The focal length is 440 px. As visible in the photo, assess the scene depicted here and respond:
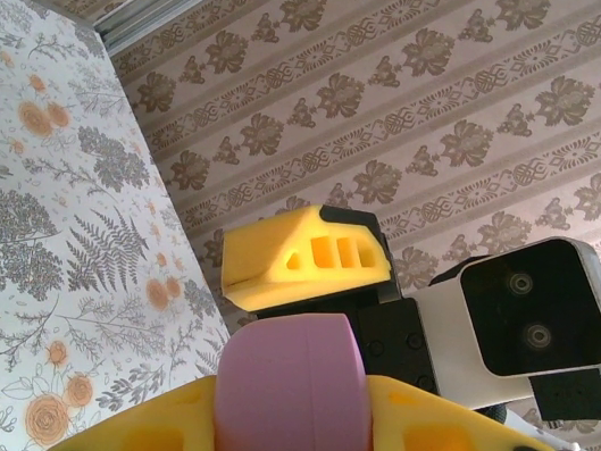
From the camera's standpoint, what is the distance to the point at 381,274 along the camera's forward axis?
0.520 ft

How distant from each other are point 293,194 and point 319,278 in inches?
22.44

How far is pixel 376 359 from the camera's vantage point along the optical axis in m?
0.175

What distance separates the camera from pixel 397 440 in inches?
2.50

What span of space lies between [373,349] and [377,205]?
0.512 m

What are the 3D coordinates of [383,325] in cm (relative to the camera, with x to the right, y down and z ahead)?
(3.3, 4.0, 17.7)

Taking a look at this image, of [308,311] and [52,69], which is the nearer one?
[308,311]

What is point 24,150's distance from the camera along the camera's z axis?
16.95 inches

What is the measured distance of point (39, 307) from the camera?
37.3cm

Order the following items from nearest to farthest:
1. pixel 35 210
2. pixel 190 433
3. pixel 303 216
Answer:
pixel 190 433 → pixel 303 216 → pixel 35 210

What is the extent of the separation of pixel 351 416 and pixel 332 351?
0.011 m

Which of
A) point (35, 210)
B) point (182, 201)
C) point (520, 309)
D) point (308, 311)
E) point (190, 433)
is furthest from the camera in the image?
point (182, 201)

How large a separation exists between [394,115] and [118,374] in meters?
0.499

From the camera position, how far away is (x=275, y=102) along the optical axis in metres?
0.690

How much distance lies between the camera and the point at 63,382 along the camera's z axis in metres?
0.364

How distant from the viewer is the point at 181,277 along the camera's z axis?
24.02 inches

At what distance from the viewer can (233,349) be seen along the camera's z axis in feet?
0.244

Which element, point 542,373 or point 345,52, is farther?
point 345,52

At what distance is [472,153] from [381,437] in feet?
2.090

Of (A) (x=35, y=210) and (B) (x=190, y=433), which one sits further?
(A) (x=35, y=210)

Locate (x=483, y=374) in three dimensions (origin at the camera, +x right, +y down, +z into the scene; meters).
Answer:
(0.067, 0.055, 0.163)

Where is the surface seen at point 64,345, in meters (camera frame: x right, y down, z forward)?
(-0.210, 0.107, 0.381)

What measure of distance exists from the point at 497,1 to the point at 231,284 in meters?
0.659
